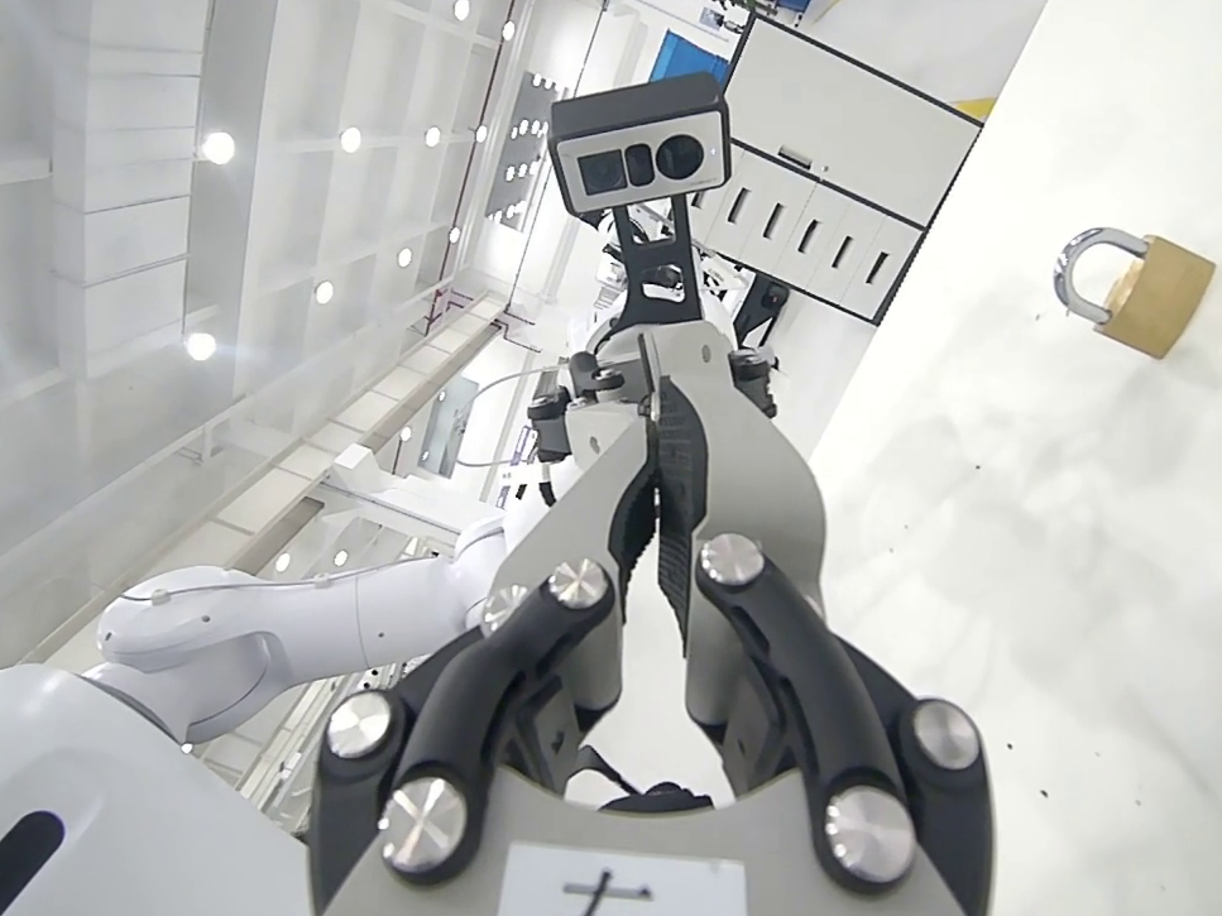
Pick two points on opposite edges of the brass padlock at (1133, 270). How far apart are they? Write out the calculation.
Actual size ≈ 4.2 cm
Edges: (1102, 334), (1150, 235)
Size in pixels = sqrt((1150 - 1102)^2 + (334 - 235)^2) = 110 px
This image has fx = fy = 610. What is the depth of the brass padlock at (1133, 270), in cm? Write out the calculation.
Distance = focal length * actual size / size in pixels = 610 * 4.2 / 110 = 23.3 cm
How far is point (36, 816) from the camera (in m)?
0.281
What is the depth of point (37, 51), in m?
2.439
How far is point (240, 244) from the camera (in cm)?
387.0
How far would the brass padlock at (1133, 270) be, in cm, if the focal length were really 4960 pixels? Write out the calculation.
Distance = focal length * actual size / size in pixels = 4960 * 4.2 / 110 = 189.4 cm
